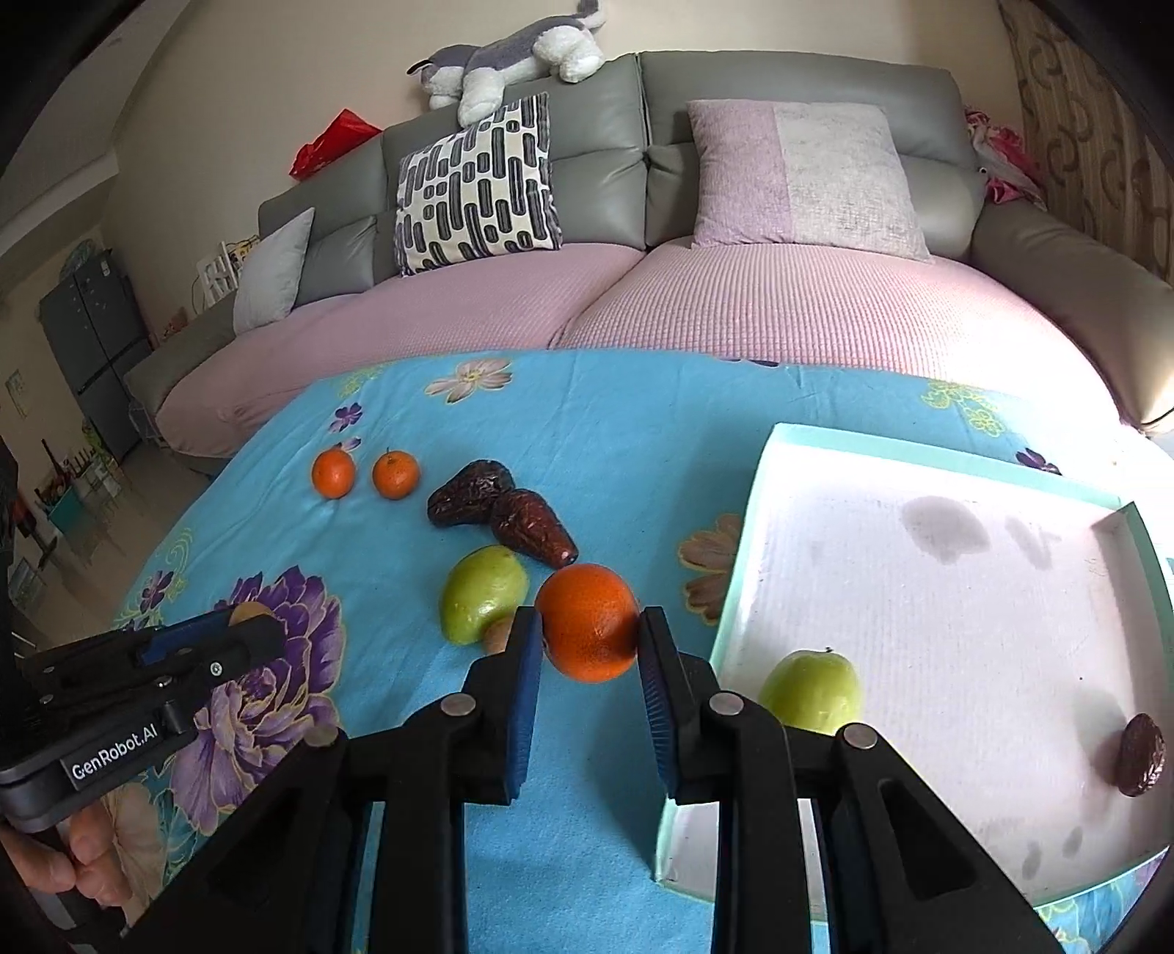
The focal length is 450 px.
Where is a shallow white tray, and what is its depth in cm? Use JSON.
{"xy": [902, 531], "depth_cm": 19.6}
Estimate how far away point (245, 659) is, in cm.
12.3
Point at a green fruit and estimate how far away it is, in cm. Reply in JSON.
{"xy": [486, 584], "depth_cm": 19.8}
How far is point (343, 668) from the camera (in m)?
0.202
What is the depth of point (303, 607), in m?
0.235
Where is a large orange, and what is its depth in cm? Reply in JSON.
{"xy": [588, 607], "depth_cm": 11.7}
